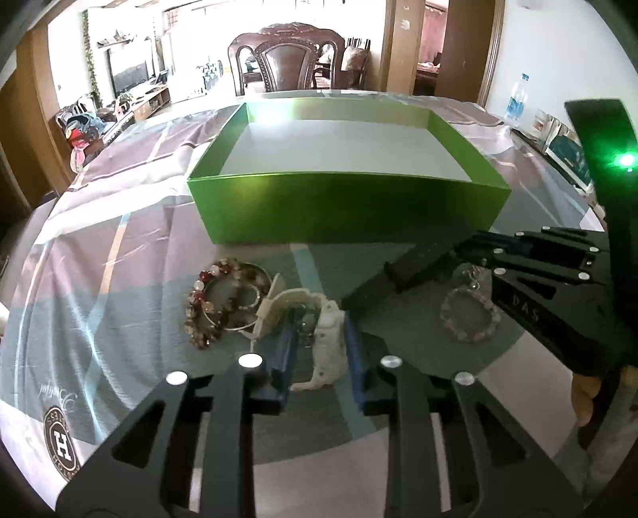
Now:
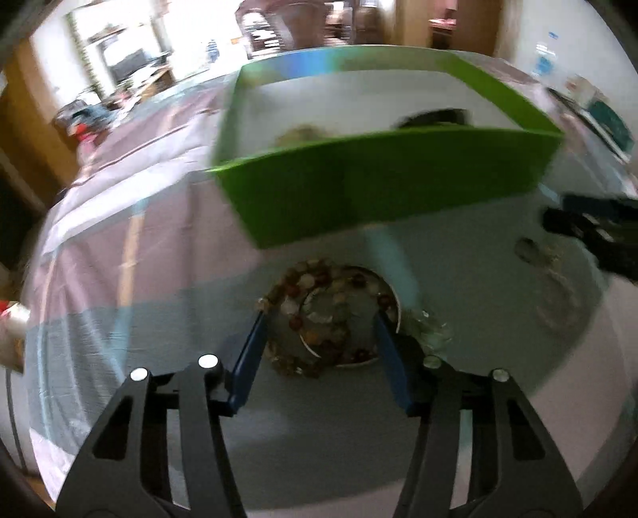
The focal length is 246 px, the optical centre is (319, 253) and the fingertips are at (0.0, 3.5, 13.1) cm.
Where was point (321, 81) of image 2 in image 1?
[298, 124]
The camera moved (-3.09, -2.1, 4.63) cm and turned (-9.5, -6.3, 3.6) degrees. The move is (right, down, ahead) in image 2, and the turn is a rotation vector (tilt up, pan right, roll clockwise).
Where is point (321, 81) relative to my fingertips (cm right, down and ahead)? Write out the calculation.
Same point in image 1: (298, 124)
Lens distortion: too large to triangulate
Estimated depth ~ 24.1 cm
Right of the camera ~ 0.3 cm
Down from the camera ~ -20.5 cm
Offset = (right, down, depth) - fingertips = (0.3, -20.5, 24.1) - (0.0, 3.5, 13.1) = (0.3, -24.0, 11.0) cm
Is that point where the fingertips would close? no
